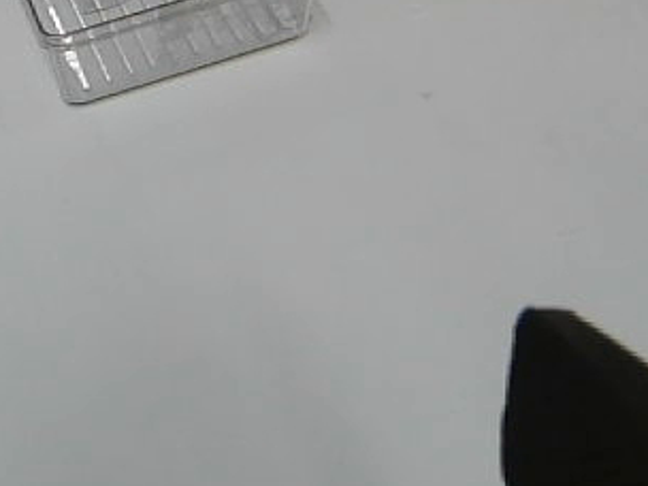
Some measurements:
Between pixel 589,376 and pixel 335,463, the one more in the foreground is pixel 589,376.
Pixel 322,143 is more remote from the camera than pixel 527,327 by 13.4 inches.
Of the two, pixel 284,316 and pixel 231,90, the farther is pixel 231,90.
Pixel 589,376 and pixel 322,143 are 14.1 inches apart.
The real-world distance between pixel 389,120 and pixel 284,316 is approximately 4.4 inches.
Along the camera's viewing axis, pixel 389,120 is 18.5 inches out.
